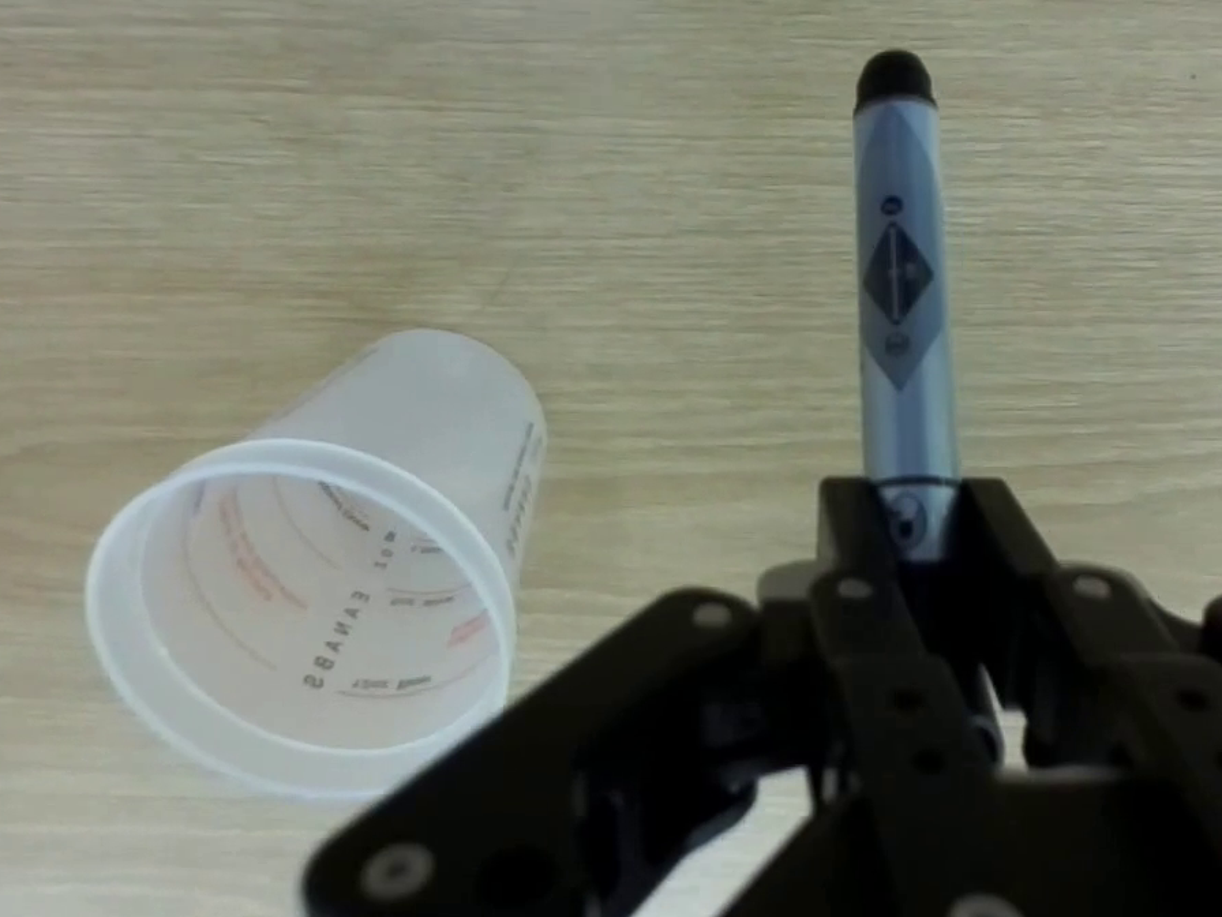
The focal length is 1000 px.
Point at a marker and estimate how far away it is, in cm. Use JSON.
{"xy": [900, 213], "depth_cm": 16.8}
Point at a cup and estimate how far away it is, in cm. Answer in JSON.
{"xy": [306, 572], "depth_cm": 27.2}
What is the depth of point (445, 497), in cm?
21.2
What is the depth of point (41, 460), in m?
0.321
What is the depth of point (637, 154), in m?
0.276
